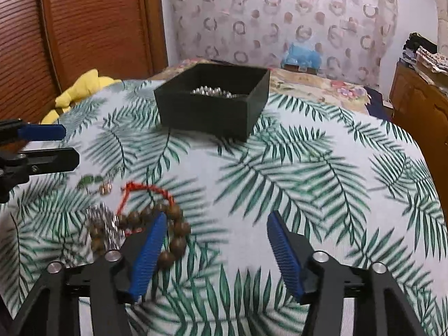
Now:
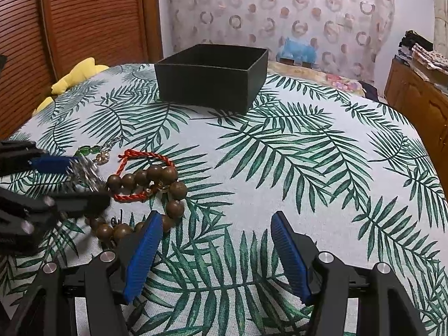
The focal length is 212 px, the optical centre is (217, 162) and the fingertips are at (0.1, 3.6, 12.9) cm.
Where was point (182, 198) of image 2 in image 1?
[183, 235]
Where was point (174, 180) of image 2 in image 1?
[177, 218]
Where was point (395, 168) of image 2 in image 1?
[395, 195]
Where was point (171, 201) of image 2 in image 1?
[173, 240]
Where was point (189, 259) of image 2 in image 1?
[187, 294]
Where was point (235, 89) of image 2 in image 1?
[235, 117]
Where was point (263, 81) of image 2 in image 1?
[264, 102]
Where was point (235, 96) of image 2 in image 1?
[234, 124]
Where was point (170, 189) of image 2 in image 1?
[172, 227]
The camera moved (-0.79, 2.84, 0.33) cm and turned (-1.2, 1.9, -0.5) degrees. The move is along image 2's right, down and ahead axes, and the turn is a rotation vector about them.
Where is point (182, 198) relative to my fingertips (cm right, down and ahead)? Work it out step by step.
In image 1: (183, 235)
Lens distortion: too large to triangulate
Estimated depth ≈ 15.2 cm
Right of the camera = (x - centre x) × depth / focal length = (182 - 217) × 15.2 / 212 = -2.5 cm
Down from the camera = (y - centre y) × depth / focal length = (198 - 162) × 15.2 / 212 = 2.6 cm
Offset = (right, down, depth) - fingertips = (-2.5, 2.6, 15.2) - (0.1, 3.6, 12.9) = (-2.6, -1.0, 2.3) cm
If I closed now, would that point be between the fingertips? no
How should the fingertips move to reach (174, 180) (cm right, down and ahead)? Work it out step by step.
In image 1: (177, 218)
Lens distortion: too large to triangulate
Estimated depth ≈ 15.8 cm
Right of the camera = (x - centre x) × depth / focal length = (174 - 217) × 15.8 / 212 = -3.2 cm
Down from the camera = (y - centre y) × depth / focal length = (180 - 162) × 15.8 / 212 = 1.3 cm
Offset = (right, down, depth) - fingertips = (-3.2, 1.3, 15.8) - (0.1, 3.6, 12.9) = (-3.3, -2.3, 2.9) cm
If I closed now, would that point be between the fingertips? no
